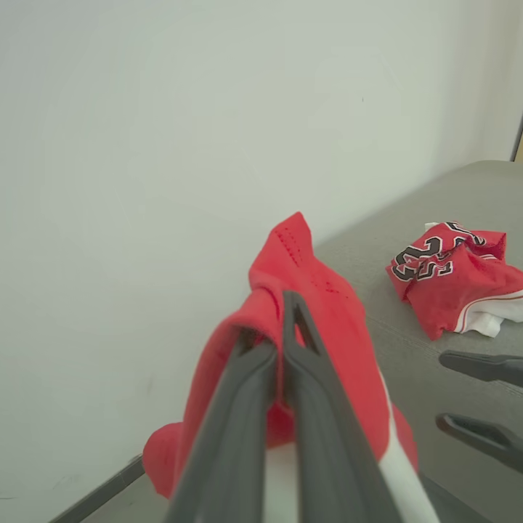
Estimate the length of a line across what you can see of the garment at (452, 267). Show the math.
Real span ≈ 16.2 cm
Edge pixels: (427, 231), (498, 332)
Span in pixels = sqrt((498 - 427)^2 + (332 - 231)^2) = 123 px
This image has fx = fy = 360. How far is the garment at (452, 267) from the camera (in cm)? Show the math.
Distance = focal length * real span / span in pixels = 360 * 16.2 / 123 = 47.4 cm
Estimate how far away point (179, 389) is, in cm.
66.6
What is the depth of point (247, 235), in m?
0.653
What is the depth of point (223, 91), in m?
0.519
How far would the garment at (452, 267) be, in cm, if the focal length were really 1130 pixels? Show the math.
Distance = focal length * real span / span in pixels = 1130 * 16.2 / 123 = 148.8 cm
